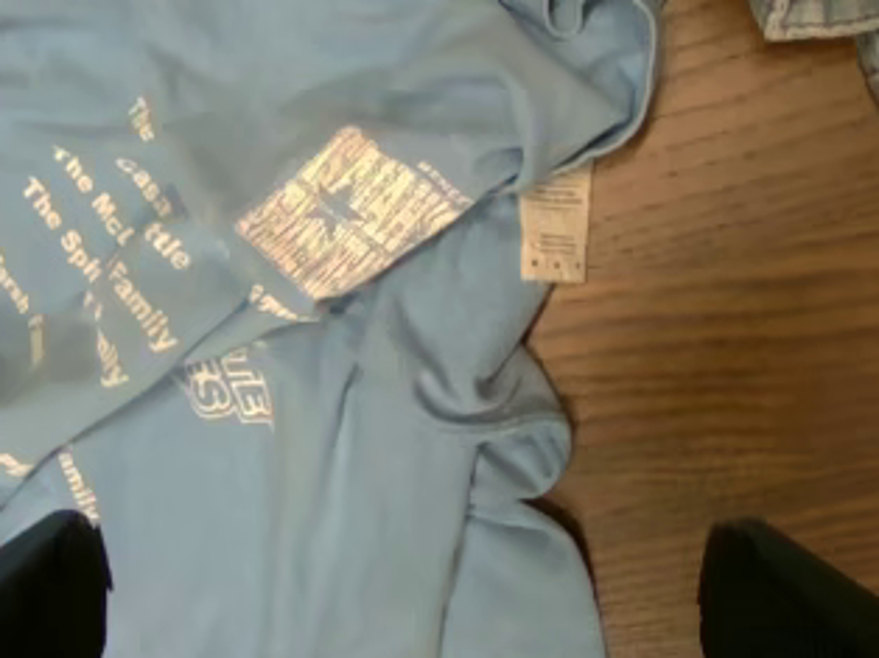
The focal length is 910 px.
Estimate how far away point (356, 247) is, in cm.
28.2
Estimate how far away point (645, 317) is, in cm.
29.0
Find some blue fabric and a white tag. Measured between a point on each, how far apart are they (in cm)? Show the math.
Blue fabric: at (93, 273), depth ≈ 34.5 cm
White tag: at (555, 205), depth ≈ 29.6 cm
Difference across the image ≈ 16.9 cm
Depth difference = 34.5 - 29.6 = 4.9 cm
Distance = √(difference across the image² + depth difference²) = √(16.9² + 4.9²) = 17.6 cm
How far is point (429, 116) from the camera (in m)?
0.29
